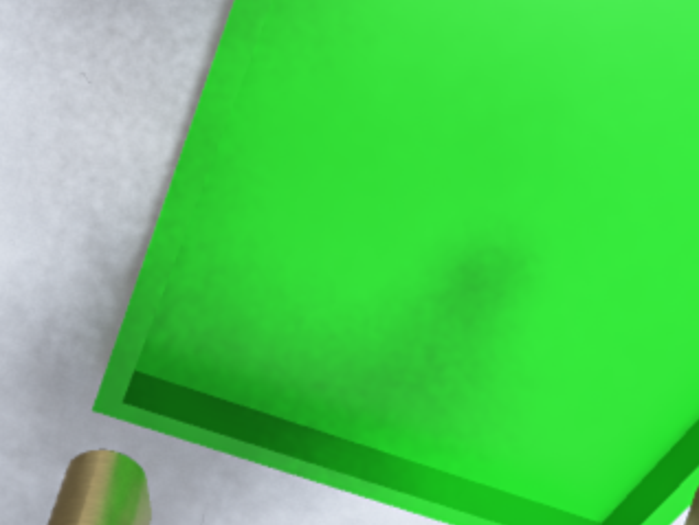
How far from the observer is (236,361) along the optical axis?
247 mm

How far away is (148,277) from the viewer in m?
0.214

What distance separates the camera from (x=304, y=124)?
19.8 centimetres

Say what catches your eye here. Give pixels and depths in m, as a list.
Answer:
- tray (640, 25): 0.178 m

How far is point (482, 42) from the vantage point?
18.2 centimetres

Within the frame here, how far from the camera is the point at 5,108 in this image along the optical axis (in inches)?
8.05

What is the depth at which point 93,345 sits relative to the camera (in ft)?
0.825

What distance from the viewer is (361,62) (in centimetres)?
18.7
